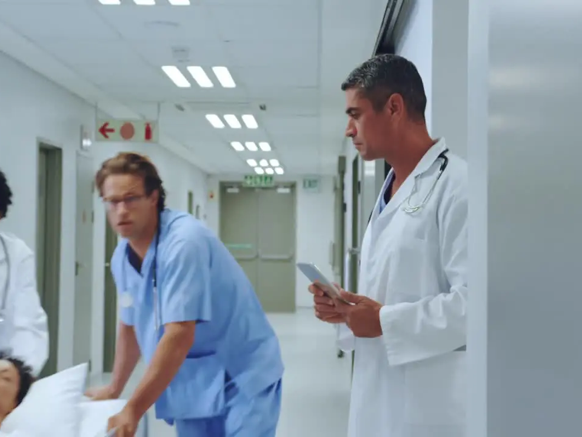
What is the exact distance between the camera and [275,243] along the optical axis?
1656 centimetres

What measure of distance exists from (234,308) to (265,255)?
1405 cm

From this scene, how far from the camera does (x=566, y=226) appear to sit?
34.4 inches

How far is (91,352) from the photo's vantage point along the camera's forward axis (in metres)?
8.02

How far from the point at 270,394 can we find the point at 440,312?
2.93 ft

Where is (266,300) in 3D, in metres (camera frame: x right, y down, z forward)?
(-0.52, 1.74, 16.25)

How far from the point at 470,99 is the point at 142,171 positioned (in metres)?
1.13

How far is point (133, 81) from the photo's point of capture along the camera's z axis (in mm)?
6797

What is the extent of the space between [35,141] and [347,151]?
5250mm

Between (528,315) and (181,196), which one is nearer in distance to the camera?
(528,315)

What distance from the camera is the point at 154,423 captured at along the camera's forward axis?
575 centimetres

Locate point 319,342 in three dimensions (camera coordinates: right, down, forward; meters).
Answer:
(0.41, 1.78, 11.07)

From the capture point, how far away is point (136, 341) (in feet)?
8.54

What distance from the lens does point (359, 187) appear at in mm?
6350

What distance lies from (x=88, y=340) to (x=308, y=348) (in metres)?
3.39

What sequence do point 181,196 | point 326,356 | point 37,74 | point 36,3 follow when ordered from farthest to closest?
point 181,196 → point 326,356 → point 37,74 → point 36,3

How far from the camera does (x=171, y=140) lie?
36.7 feet

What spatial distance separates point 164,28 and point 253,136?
5.71 meters

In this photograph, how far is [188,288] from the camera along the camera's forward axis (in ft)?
7.18

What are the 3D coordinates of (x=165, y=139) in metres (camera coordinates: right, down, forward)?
(-1.81, -1.14, 11.10)

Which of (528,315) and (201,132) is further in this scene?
(201,132)

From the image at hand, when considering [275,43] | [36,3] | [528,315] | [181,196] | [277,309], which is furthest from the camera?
[277,309]
